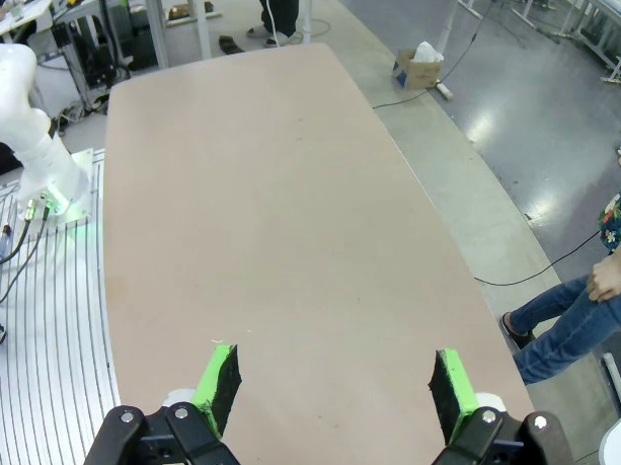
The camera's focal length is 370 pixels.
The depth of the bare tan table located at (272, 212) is 631 mm.
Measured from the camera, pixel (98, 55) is 2105 mm away.
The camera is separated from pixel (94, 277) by 692 mm.
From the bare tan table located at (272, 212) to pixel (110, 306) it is 320 mm.
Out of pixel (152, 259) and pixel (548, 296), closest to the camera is pixel (152, 259).
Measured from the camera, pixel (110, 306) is 521 mm away.
